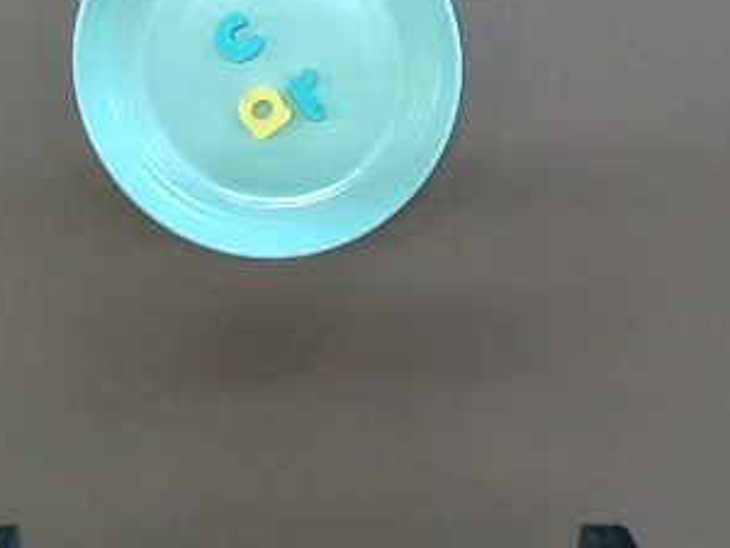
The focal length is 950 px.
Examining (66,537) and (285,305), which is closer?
(285,305)

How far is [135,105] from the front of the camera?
48.8 cm

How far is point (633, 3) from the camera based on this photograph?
484mm

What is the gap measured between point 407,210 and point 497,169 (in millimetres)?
54

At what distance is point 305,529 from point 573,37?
0.32 m

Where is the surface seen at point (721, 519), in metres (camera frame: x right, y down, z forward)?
(0.210, 0.144, 0.569)

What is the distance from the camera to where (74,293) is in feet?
1.74

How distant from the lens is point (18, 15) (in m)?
0.49

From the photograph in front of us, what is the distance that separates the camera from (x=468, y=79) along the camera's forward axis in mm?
496

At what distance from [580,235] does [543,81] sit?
87 mm

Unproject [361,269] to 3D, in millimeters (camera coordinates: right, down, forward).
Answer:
(-2, -4, 525)

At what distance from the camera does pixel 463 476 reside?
0.56 m

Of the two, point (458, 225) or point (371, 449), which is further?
point (371, 449)

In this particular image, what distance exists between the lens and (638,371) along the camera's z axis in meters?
0.54

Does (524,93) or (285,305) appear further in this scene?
(285,305)

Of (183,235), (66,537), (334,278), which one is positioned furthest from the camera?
(66,537)

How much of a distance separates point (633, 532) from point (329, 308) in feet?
0.74

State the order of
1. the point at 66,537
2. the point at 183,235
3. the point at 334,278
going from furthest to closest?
the point at 66,537 > the point at 334,278 > the point at 183,235

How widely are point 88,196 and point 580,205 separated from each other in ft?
0.88

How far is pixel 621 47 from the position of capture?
19.33 inches

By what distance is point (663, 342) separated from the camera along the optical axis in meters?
0.54

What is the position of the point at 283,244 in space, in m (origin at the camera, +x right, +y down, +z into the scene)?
(-0.043, -0.016, 0.499)

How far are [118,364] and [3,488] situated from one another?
10.5cm
